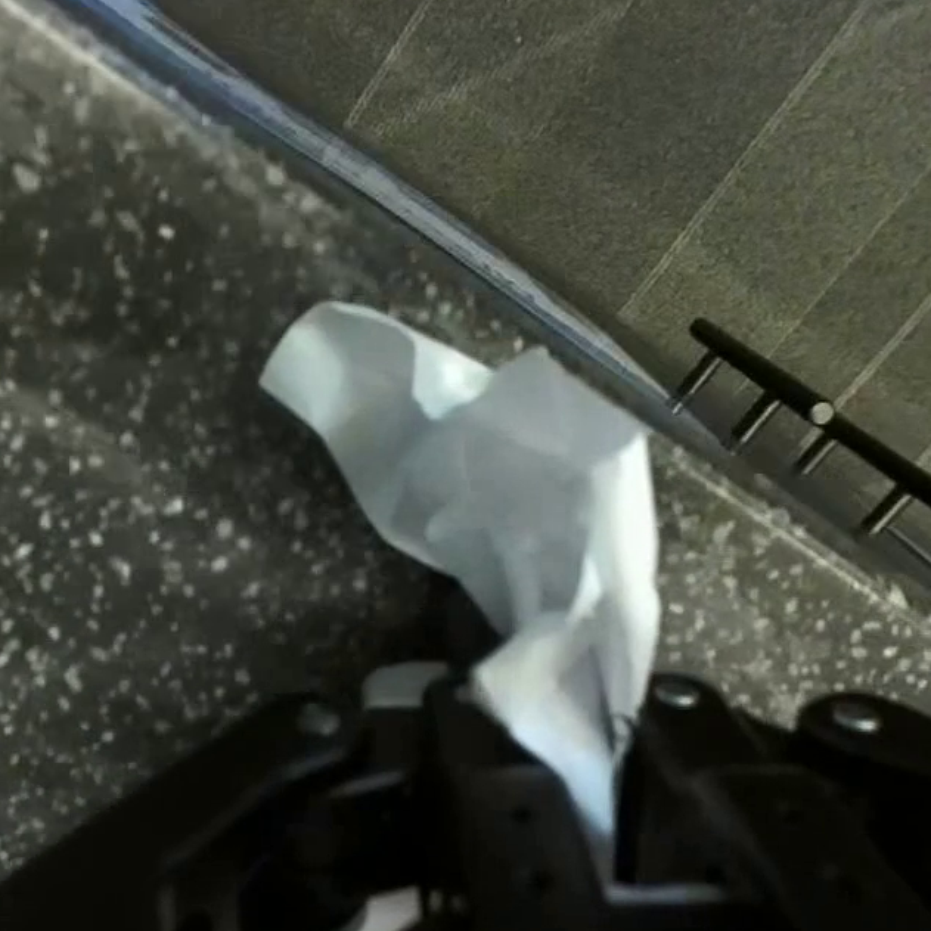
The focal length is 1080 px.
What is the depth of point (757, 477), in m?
0.167
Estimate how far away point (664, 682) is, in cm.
13.6
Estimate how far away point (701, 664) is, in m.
0.174
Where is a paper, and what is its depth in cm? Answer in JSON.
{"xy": [492, 459], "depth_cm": 14.3}
